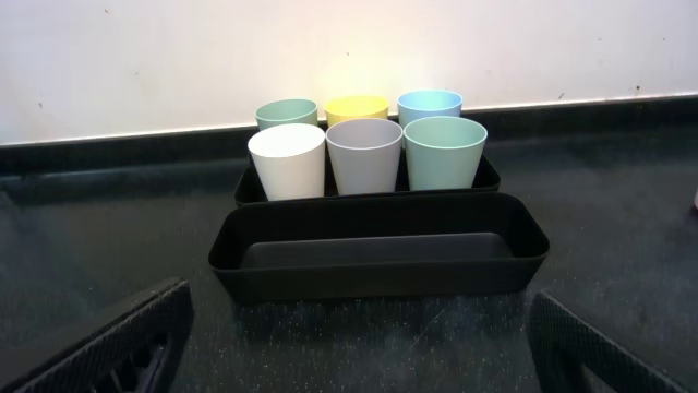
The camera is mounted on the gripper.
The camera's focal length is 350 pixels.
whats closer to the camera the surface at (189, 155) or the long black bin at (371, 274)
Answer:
the long black bin at (371, 274)
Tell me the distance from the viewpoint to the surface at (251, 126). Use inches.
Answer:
about 19.3 in
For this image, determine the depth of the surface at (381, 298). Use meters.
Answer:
about 0.284 m
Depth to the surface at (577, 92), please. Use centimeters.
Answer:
about 45.7 cm
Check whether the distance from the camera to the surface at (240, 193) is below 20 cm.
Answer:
nope
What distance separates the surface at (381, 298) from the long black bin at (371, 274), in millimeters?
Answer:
about 32 mm
